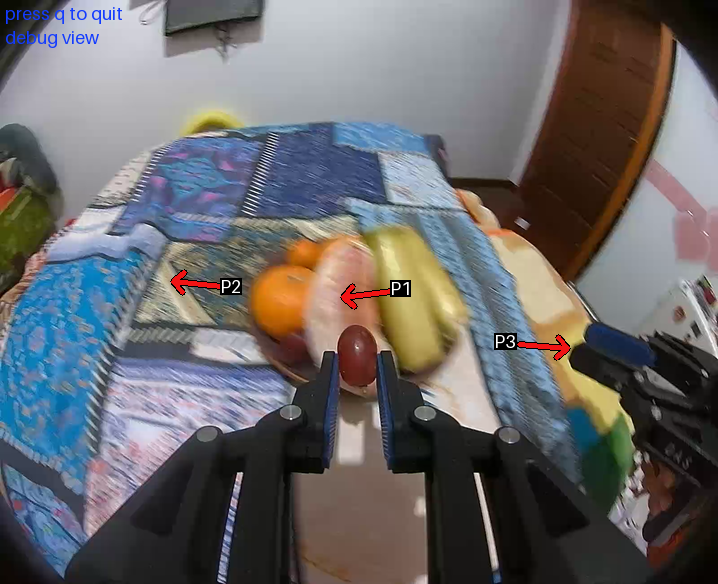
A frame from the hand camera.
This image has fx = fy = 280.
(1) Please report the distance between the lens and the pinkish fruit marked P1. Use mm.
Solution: 174 millimeters
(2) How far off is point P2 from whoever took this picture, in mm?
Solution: 238 millimeters
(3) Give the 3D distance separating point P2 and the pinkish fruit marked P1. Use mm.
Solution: 194 millimeters
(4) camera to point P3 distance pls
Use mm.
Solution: 245 millimeters
